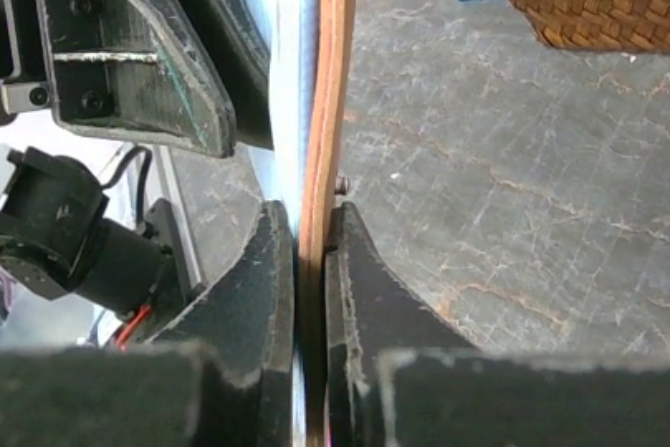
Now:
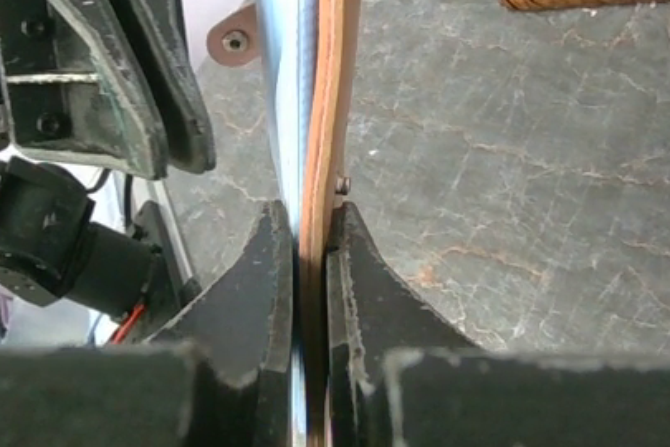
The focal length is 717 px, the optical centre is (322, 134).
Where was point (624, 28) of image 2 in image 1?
[664, 79]
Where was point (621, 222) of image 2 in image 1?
[648, 279]
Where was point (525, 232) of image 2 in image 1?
[548, 277]
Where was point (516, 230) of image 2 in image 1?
[539, 275]
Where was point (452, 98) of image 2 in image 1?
[480, 130]
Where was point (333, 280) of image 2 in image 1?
on the gripper
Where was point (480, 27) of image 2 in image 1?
[513, 59]
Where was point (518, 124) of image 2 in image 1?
[547, 165]
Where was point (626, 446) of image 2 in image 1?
on the gripper
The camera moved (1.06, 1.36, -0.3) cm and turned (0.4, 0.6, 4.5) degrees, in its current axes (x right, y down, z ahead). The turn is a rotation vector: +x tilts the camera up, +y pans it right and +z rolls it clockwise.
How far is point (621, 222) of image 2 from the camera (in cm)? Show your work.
Match in image 1: (648, 279)
Lens distortion: small
Corrected for the turn = (648, 279) rotated by (-0.4, -0.6, -4.5) degrees = (650, 258)
Disparity in y = 258 − 222 = 36 px
Pixels from centre = 258 − 134 = 124 px
Depth = (focal length × move down − pixels from centre × move ahead) ÷ disparity = (717 × 1.36 − 124 × (-0.3)) ÷ 36 = (975.12 − (-37.2)) ÷ 36 = 1012.32 ÷ 36 = 28.1 cm
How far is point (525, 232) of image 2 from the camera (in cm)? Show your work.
Match in image 1: (548, 277)
Lens distortion: small
Corrected for the turn = (548, 277) rotated by (-0.4, -0.6, -4.5) degrees = (551, 264)
Disparity in y = 264 − 232 = 32 px
Pixels from centre = 264 − 134 = 130 px
Depth = (focal length × move down − pixels from centre × move ahead) ÷ disparity = (717 × 1.36 − 130 × (-0.3)) ÷ 32 = (975.12 − (-39)) ÷ 32 = 1014.12 ÷ 32 = 31.7 cm
